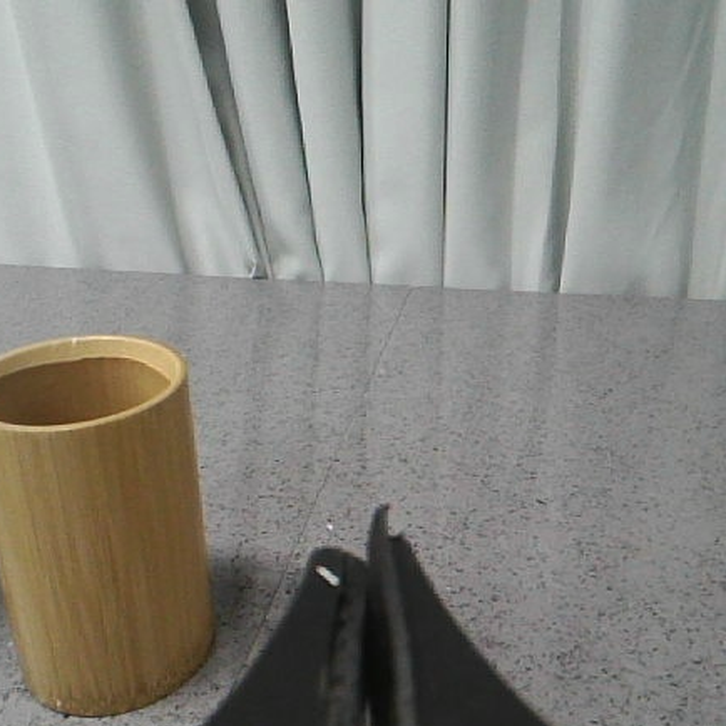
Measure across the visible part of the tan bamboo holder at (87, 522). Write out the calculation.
Actual span ≈ 15.1 cm
Edge pixels: (60, 339), (149, 702)
Span in pixels = sqrt((149 - 60)^2 + (702 - 339)^2) = 374 px
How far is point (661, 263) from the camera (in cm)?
75.2
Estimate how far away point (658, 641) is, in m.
0.359
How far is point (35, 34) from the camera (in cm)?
76.9
